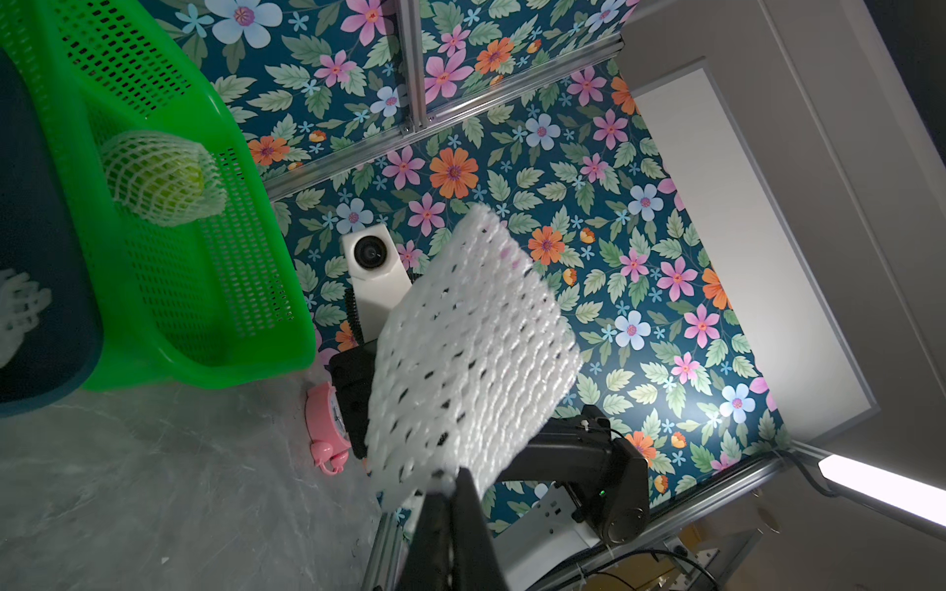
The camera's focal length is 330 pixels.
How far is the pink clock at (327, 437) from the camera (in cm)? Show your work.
Actual size ~ 14.9 cm
Edges: (312, 387), (338, 472)
Apparent size = sqrt((338 - 312)**2 + (472 - 387)**2) = 89 px
Distance from the camera = focal length * actual size / apparent size = 330 * 14.9 / 89 = 55.2 cm
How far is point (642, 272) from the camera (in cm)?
82.0
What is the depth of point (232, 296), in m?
0.45
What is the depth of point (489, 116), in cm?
81.1
